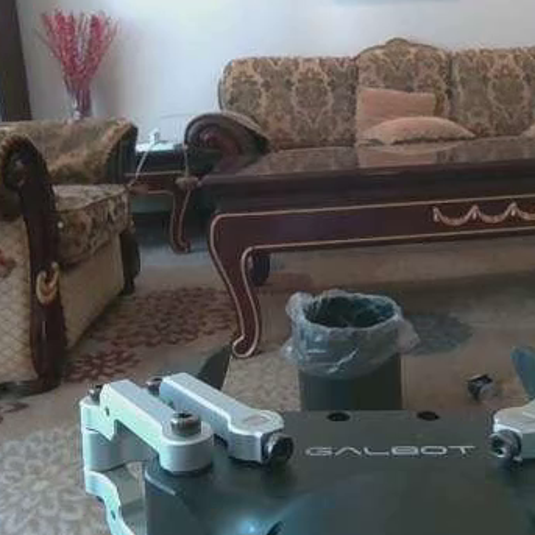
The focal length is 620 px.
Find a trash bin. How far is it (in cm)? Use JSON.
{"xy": [351, 337], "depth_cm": 115.8}
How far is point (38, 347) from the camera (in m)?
1.500
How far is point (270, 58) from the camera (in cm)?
344.7
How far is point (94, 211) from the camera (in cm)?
179.8
